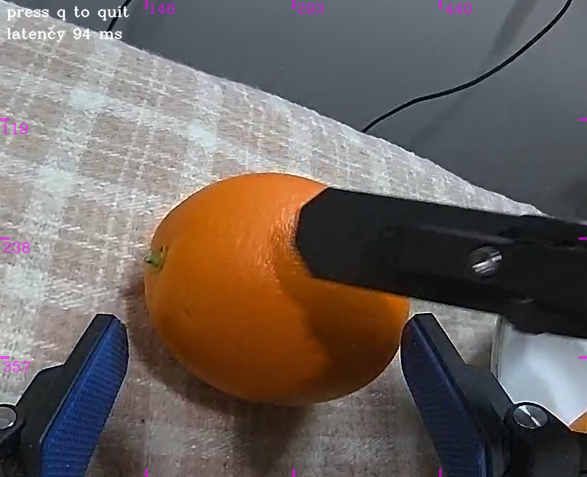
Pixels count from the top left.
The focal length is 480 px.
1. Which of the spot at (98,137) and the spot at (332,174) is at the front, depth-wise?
The spot at (98,137)
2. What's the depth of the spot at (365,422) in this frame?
Approximately 16.9 cm
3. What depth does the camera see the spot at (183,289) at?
Approximately 10.7 cm
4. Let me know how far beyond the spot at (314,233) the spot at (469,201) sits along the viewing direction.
Approximately 19.5 cm
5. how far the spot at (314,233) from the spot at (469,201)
Approximately 22.3 cm
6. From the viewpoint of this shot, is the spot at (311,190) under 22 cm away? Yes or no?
Yes
